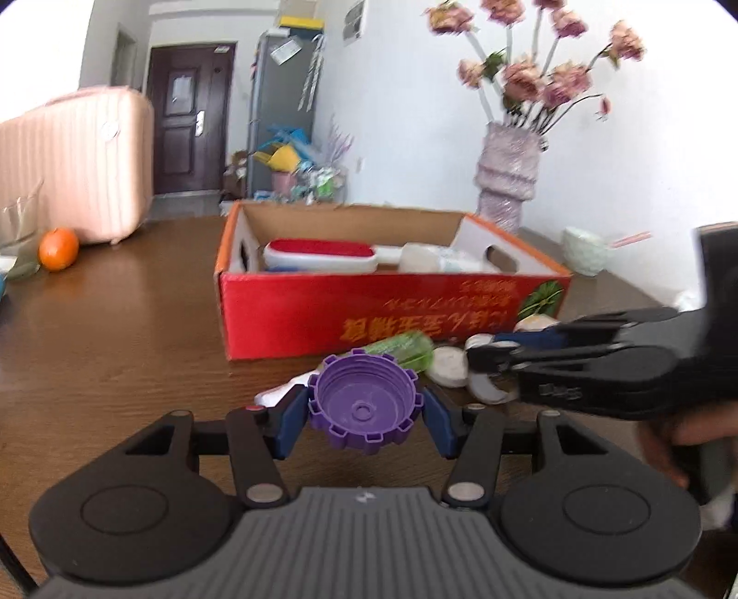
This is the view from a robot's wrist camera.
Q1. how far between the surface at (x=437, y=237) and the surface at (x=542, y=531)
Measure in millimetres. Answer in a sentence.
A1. That's roughly 475mm.

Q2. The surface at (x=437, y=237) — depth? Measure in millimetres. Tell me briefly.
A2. 492mm or so.

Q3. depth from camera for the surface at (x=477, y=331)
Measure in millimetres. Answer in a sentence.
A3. The depth is 298mm.

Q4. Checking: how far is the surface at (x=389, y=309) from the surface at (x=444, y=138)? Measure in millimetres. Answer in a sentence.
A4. I'd say 1159mm.

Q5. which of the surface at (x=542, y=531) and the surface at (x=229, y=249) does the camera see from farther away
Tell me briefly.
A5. Farther: the surface at (x=229, y=249)

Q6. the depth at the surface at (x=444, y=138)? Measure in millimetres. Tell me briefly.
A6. Maybe 1176mm.

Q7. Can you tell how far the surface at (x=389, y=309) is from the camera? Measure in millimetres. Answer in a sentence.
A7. The surface at (x=389, y=309) sits about 255mm away.

